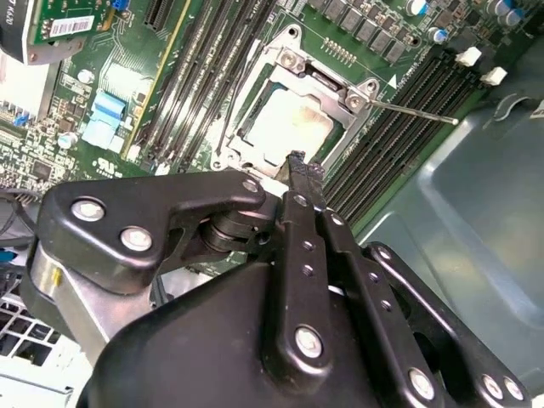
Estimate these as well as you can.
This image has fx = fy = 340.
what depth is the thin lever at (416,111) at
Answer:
From the look of it, the thin lever at (416,111) is 0.159 m from the camera.
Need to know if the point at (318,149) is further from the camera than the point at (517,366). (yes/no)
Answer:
Yes
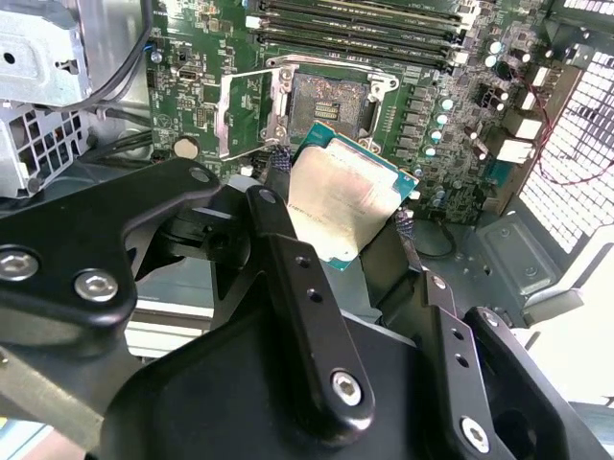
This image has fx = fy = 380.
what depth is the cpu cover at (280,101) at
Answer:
From the look of it, the cpu cover at (280,101) is 0.296 m from the camera.
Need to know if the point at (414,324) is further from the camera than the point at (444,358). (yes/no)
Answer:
Yes
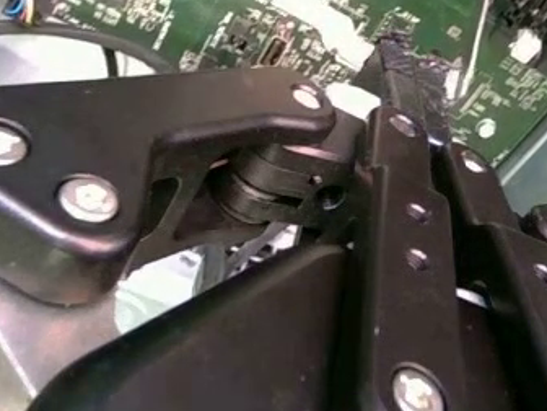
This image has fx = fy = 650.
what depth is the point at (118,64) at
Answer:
From the look of it, the point at (118,64) is 0.257 m from the camera.
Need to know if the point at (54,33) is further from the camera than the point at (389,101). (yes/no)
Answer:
Yes
